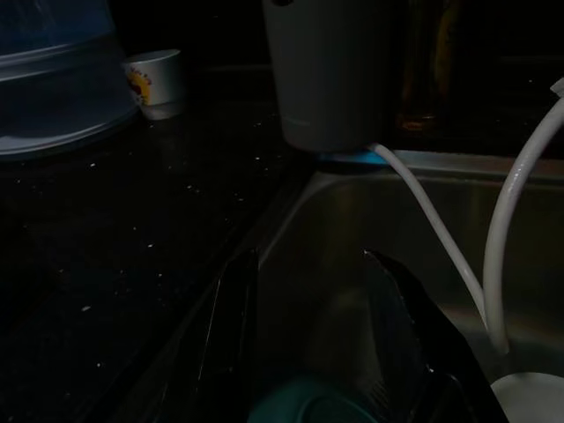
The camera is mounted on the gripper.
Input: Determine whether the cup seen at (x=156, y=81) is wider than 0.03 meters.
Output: yes
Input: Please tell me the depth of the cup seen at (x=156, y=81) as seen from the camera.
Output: 48.8 centimeters
